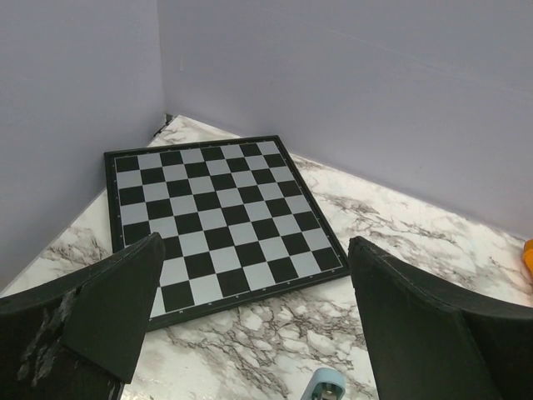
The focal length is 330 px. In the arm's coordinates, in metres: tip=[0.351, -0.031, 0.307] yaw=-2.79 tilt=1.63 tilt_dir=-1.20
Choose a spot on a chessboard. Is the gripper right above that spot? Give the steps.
Chessboard: pixel (234, 212)
Spot straight below the gripper: (212, 392)
Offset right in the image ≈ 0.003 m
Offset up in the image ≈ 0.247 m
Image right, in the arm's axes = (cos(yaw), sin(yaw)) = (cos(-2.79), sin(-2.79)) = (-0.939, -0.344)
Image up, in the arm's axes = (-sin(yaw), cos(yaw)) = (0.344, -0.939)
Move = offset right × image right + offset up × image up = 0.003 × (-0.939, -0.344) + 0.247 × (0.344, -0.939) = (0.082, -0.233) m
Goal = tip + move = (0.351, -0.031) + (0.082, -0.233) = (0.433, -0.264) m
Length of the move = √(0.082² + (-0.233)²) = 0.247 m
Lined up (within 0.02 m)? 0.247 ≥ 0.02, so no
